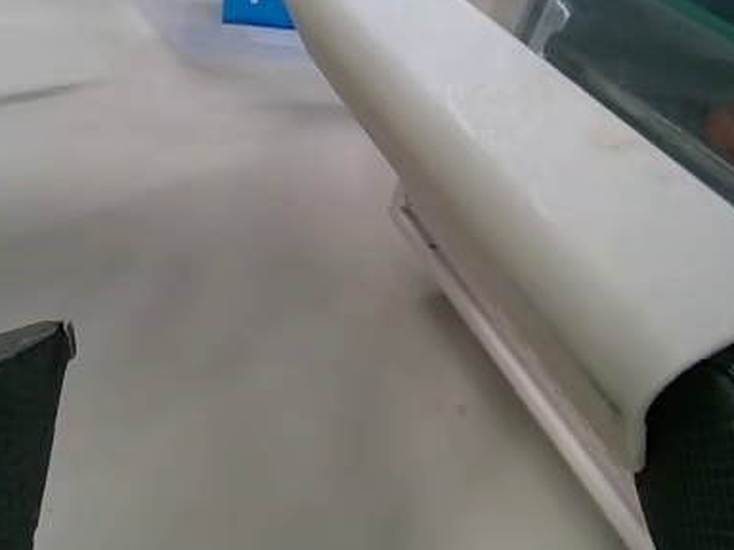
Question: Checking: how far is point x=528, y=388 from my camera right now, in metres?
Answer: 0.227

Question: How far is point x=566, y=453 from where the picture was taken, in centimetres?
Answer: 21.5

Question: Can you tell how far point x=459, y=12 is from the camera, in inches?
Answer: 4.4

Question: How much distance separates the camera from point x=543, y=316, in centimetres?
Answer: 8.4

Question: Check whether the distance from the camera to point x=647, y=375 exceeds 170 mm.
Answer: nope

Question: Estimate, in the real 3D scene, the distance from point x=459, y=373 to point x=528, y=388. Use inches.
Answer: 1.4

